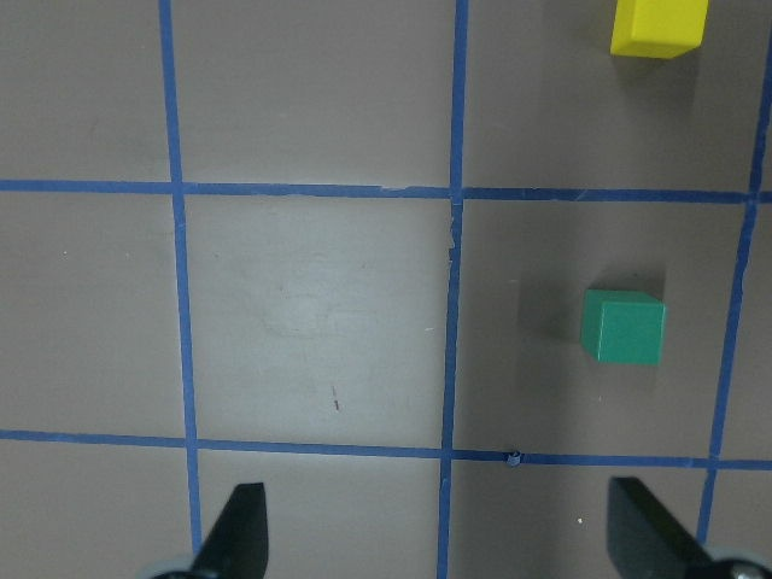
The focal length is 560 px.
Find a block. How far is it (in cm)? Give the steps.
Location: (623, 322)
Edge pixels: (582, 324), (663, 329)
Span in the image = sqrt((663 - 582)^2 + (329 - 324)^2) = 81 px
Physical span: about 6.4 cm
Distance = focal length * physical span / span in the image = 560 * 6.4 / 81 = 44.2 cm
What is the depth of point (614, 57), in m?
0.435
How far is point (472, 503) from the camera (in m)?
0.536
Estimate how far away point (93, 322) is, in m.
0.513
